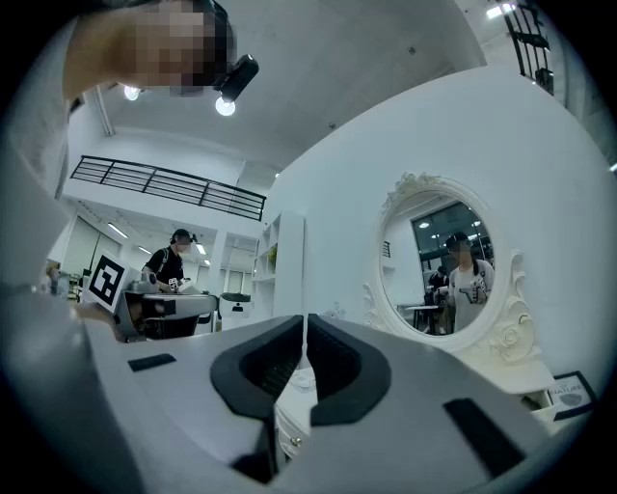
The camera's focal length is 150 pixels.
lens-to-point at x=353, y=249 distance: 0.84 m.
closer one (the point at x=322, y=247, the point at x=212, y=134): The point at x=322, y=247.
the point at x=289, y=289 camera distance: 1.17 m.
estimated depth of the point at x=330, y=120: 3.49 m.
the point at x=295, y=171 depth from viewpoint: 2.18 m.
